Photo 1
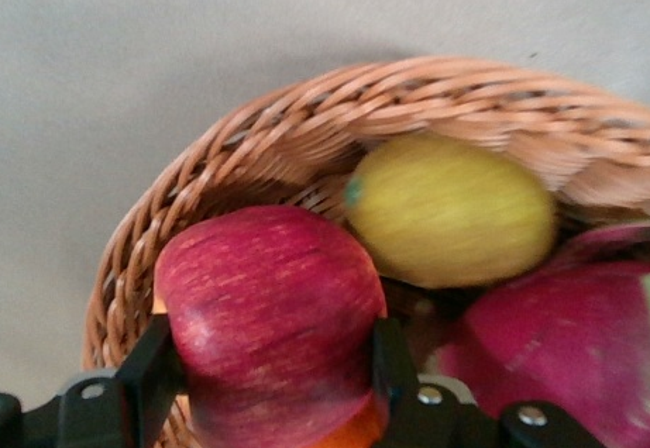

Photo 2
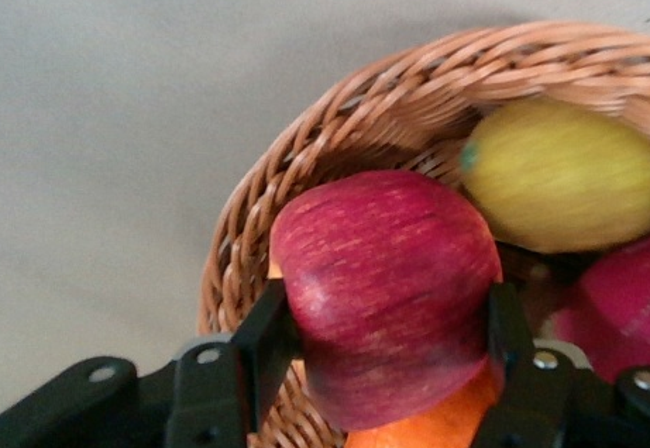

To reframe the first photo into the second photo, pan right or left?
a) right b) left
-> b) left
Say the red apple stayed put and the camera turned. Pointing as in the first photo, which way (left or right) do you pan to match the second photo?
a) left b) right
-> a) left
